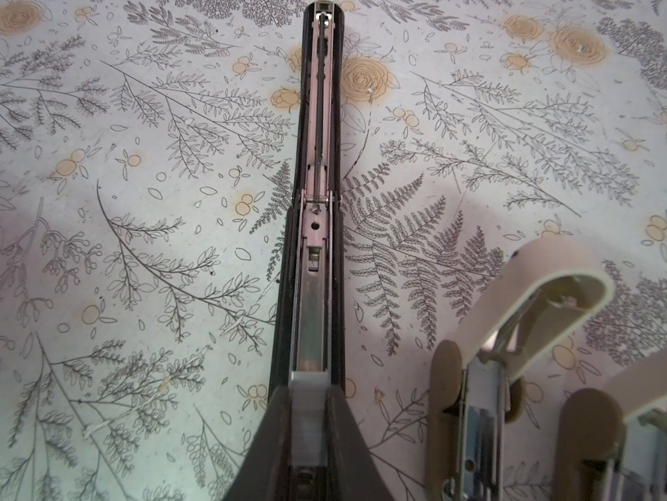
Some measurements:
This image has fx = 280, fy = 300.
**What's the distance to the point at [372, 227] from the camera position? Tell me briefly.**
About 16.5 cm from the camera.

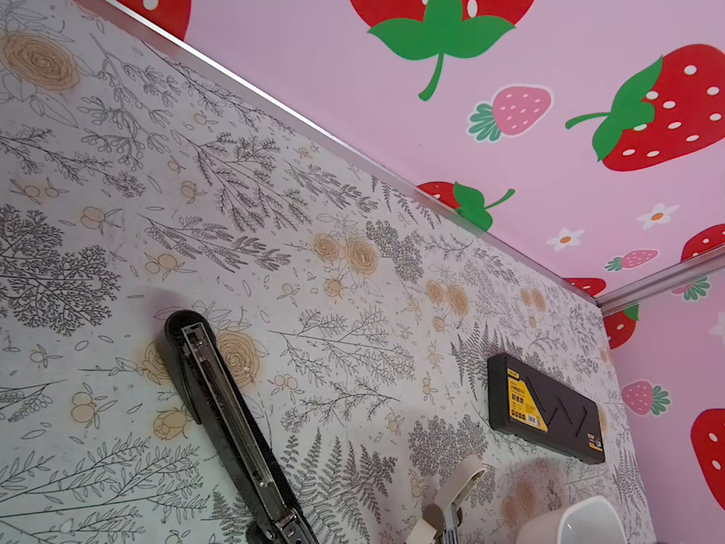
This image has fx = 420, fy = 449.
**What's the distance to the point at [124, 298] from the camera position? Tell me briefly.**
About 30.8 cm from the camera.

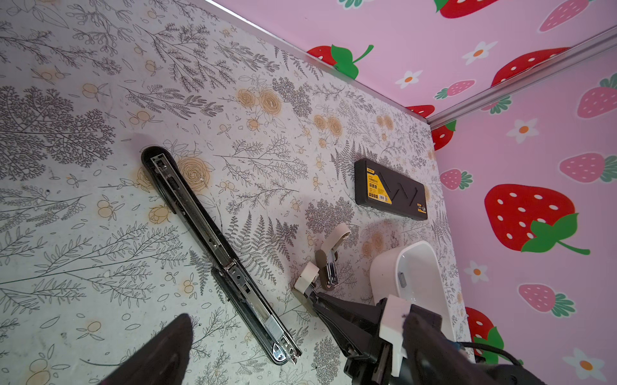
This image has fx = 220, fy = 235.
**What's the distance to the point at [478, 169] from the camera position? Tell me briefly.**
About 67.6 cm from the camera.

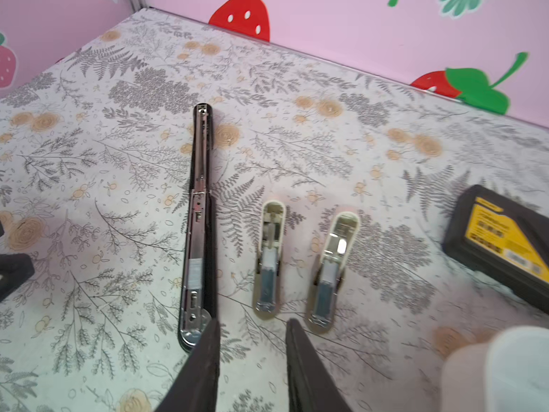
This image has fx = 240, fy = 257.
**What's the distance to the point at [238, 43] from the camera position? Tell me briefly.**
About 46.1 cm from the camera.

